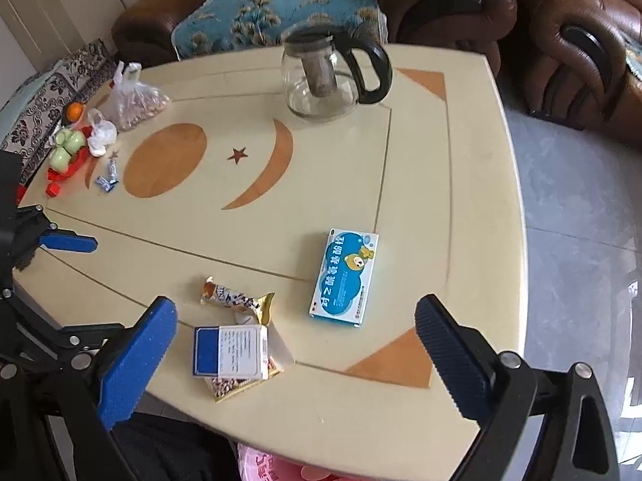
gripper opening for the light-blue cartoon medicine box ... 5.9 cm.
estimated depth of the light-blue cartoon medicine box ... 33.2 cm.
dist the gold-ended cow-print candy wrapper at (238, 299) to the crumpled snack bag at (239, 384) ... 10.1 cm.
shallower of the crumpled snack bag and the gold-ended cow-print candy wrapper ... The crumpled snack bag.
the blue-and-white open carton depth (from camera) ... 29.7 cm.
